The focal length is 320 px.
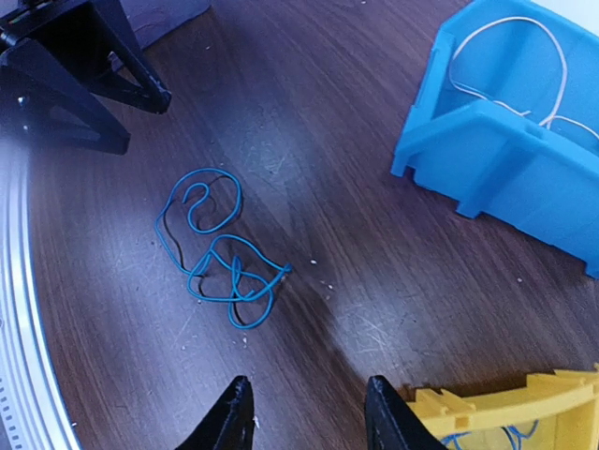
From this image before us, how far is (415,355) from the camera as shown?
0.648 feet

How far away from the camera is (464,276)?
0.693 feet

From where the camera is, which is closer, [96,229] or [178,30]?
[96,229]

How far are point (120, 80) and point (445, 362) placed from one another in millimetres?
285

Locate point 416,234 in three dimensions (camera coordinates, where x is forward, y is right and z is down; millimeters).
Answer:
(226, 83, 9)

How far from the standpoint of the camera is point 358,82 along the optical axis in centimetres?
28.0

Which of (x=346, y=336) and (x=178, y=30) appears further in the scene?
(x=178, y=30)

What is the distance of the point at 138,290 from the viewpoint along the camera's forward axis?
235mm

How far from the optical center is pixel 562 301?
19.2 centimetres

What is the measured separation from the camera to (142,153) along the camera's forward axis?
28.2 centimetres

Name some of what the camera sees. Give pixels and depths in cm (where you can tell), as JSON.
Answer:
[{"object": "blue bin", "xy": [505, 187], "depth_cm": 17.7}, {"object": "yellow bin", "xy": [496, 412], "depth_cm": 11.3}, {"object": "tangled blue cable", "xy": [230, 273]}]

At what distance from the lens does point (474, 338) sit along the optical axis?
0.195m

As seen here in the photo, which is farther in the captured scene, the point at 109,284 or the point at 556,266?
the point at 109,284

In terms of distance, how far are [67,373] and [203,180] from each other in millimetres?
226

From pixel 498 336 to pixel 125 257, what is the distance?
30.7 centimetres

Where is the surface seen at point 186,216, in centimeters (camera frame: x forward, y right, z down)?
(25.2, -9.8, -0.6)

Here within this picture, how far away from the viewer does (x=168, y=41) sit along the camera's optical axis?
1.127 feet

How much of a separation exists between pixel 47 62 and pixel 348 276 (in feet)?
0.728
